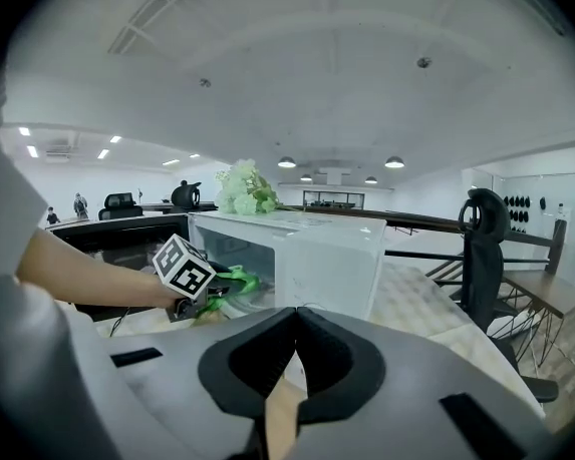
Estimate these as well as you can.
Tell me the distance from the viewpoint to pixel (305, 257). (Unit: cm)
~13.5 cm
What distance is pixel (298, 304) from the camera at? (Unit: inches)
~5.8 in
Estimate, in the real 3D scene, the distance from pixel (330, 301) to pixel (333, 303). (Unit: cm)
~0.3 cm
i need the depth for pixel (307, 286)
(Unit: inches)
~5.4 in
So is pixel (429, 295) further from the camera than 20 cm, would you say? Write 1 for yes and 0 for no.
1
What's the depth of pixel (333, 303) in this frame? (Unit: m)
~0.124 m
